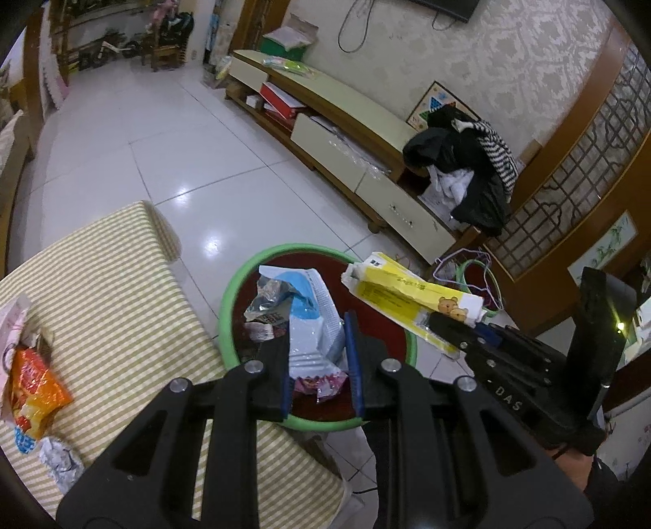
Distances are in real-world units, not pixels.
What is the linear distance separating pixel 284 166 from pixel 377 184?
505 millimetres

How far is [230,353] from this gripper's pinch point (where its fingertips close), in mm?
142

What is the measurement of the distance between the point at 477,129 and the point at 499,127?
328 mm

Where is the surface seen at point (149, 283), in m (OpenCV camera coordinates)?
(-0.220, 0.035, 0.258)

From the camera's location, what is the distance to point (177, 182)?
938 mm

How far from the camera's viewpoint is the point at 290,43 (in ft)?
3.95

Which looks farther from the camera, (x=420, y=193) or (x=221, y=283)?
(x=420, y=193)

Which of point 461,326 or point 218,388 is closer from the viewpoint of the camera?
point 218,388

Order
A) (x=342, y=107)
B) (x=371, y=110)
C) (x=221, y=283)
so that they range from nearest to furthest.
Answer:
(x=221, y=283)
(x=342, y=107)
(x=371, y=110)

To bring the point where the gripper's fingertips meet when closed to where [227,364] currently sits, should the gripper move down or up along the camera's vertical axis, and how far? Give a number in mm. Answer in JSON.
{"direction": "down", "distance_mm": 73}

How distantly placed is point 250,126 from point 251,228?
0.85 meters

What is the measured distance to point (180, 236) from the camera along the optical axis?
80.6cm

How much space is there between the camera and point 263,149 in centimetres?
126.5

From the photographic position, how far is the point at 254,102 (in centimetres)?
132.8

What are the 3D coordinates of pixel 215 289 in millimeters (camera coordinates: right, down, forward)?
(-351, 109, 748)

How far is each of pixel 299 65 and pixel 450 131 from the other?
983 mm

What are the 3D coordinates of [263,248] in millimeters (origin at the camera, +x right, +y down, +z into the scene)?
(-223, -25, 901)

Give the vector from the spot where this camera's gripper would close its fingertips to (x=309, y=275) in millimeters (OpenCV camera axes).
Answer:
(-8, -24, 3)

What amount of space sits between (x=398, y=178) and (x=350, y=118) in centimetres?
33.3

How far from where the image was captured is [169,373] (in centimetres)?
21.1

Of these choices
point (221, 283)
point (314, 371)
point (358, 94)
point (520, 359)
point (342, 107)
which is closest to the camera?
point (314, 371)

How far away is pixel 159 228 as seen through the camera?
0.41 metres

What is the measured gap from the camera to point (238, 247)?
34.21 inches

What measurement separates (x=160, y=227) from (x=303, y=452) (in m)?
0.45

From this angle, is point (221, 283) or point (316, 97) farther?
point (316, 97)

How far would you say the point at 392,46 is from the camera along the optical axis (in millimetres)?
964

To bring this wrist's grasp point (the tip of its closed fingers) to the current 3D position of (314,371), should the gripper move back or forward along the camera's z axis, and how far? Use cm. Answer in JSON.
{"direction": "back", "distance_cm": 3.5}
